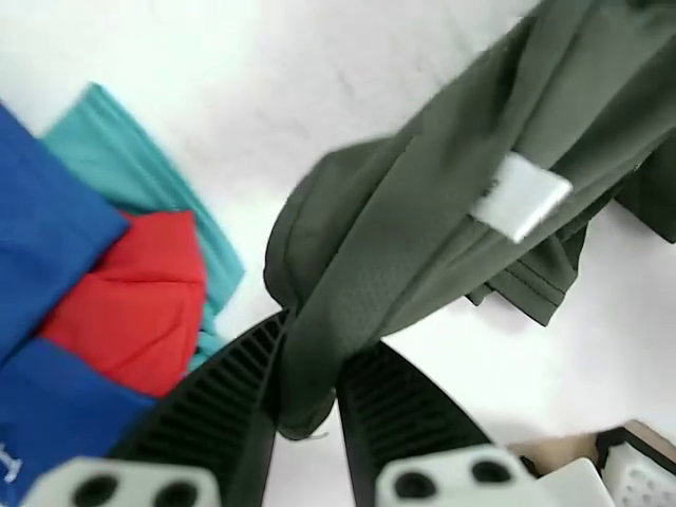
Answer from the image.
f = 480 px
> Pushing the red cloth at [130, 319] from its right side in the image, would it travel toward the middle or the edge of the photo?
the edge
> Would the left arm have the shorter reach to the red cloth at [130, 319], if arms stood at the photo's left and right edges?
yes
